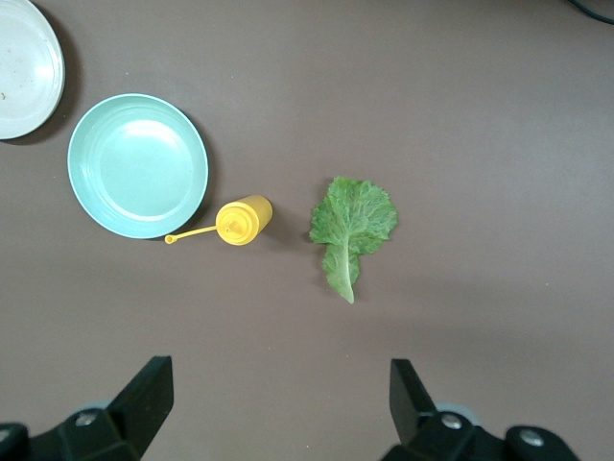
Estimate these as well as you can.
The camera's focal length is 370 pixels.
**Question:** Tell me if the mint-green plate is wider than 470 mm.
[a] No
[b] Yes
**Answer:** [a] No

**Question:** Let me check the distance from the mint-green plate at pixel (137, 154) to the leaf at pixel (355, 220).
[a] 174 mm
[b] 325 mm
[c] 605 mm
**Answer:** [b] 325 mm

